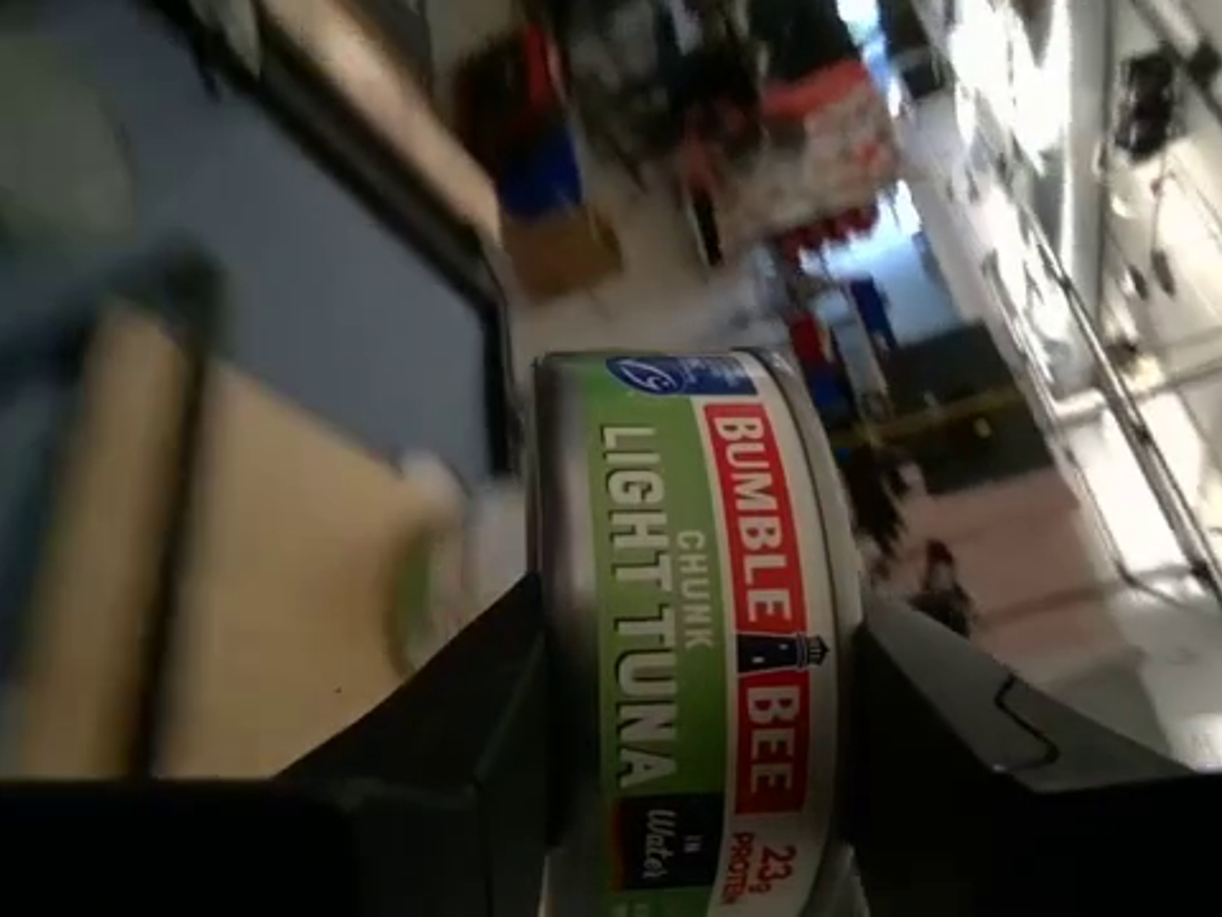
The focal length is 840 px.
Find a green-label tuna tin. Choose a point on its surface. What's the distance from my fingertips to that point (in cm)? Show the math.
Where the fingertips would meet: at (672, 605), depth: about 10.9 cm
Green-label tuna tin: at (701, 666), depth: about 8.2 cm
Ahead = object depth - fingertip depth = 8.2 - 10.9 = -2.7 cm
Right of the fingertips: about 0.0 cm
Down from the fingertips: about 0.2 cm
Total distance = sqrt(ahead^2 + right^2 + down^2) = sqrt((-2.7)^2 + 0.0^2 + 0.2^2) = 2.7 cm
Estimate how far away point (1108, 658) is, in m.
3.628
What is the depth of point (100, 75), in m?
0.407
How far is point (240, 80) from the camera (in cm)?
49.7
